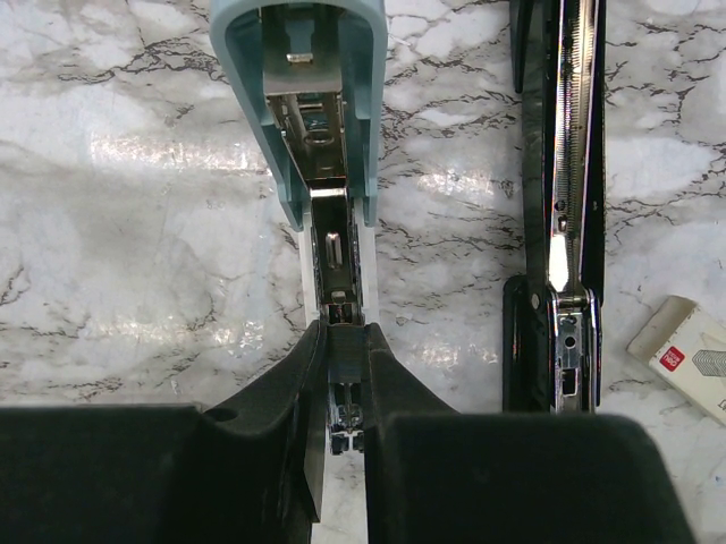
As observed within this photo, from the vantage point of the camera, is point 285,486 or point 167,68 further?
point 167,68

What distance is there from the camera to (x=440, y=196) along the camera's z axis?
0.180 metres

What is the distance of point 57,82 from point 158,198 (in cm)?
5.7

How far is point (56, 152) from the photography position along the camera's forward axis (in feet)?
0.568

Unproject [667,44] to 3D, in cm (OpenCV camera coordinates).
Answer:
(11.9, -9.2, 17.4)

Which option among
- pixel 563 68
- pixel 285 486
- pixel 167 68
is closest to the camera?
pixel 285 486

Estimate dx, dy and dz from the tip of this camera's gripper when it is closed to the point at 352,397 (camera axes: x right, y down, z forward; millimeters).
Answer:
(1, 24, 8)

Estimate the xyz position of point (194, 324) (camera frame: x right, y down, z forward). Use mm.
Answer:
(-72, 20, 186)

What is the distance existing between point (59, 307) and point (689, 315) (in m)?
0.256

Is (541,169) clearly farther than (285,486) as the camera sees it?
Yes

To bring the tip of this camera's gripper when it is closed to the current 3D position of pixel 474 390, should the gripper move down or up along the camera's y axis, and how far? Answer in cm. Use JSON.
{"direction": "down", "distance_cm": 3.1}

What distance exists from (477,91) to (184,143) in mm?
117

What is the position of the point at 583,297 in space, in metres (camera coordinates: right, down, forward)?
(0.080, 0.007, 0.162)

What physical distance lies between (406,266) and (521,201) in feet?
0.180

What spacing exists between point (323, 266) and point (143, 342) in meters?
0.094

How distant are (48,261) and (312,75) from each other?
164mm

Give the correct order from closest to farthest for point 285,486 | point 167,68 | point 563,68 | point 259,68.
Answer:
point 285,486
point 259,68
point 563,68
point 167,68

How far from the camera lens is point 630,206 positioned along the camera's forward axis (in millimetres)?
184

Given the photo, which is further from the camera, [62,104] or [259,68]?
[62,104]

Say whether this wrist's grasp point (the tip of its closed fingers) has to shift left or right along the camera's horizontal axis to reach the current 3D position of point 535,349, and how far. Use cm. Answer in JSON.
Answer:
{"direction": "right", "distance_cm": 7.2}

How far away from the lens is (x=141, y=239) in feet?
0.589

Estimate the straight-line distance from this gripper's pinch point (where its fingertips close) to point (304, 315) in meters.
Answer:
0.042

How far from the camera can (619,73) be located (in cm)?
17.5

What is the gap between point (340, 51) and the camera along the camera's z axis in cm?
7.7

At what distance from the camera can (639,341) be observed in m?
0.189

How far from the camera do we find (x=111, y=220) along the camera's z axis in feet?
0.583

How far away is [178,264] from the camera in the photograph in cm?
18.1
